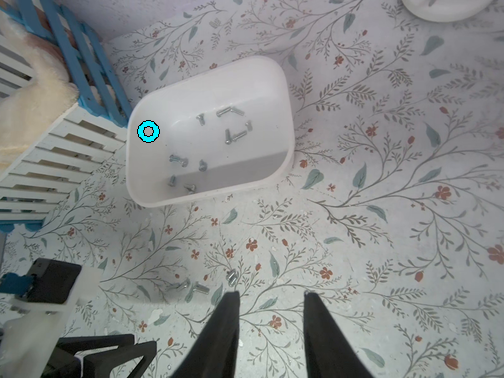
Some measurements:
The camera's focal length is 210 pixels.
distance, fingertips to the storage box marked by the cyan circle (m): 0.345
